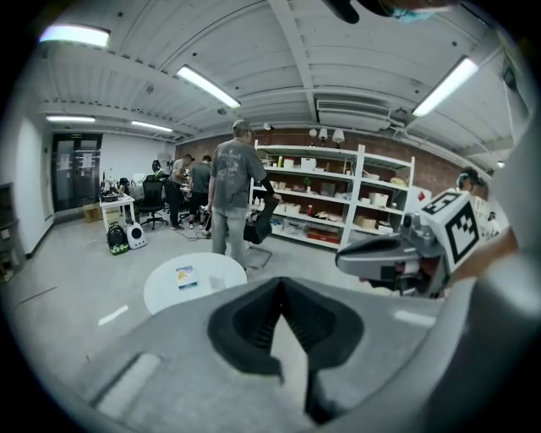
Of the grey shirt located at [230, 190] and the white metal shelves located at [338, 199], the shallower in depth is the grey shirt.
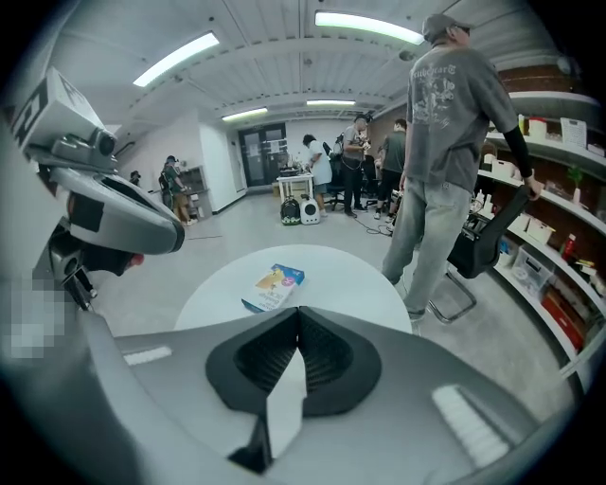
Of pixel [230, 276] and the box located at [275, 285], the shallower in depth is the box located at [275, 285].
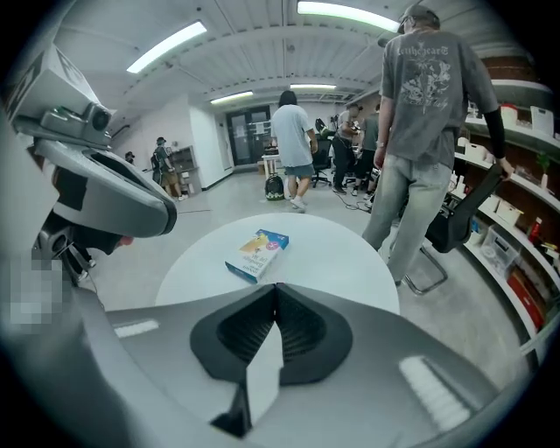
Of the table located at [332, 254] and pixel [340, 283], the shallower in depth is pixel [340, 283].
